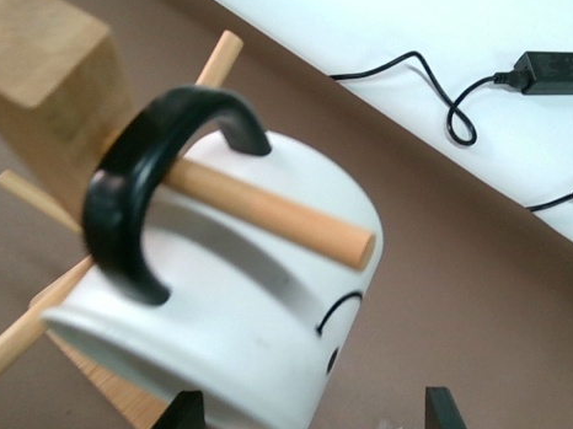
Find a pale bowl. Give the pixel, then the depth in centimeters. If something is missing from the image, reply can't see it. can't see it
Find an upright post. Give the pixel, then the depth in centimeters. If something is missing from the image, reply can't see it. (35, 62), 10 centimetres
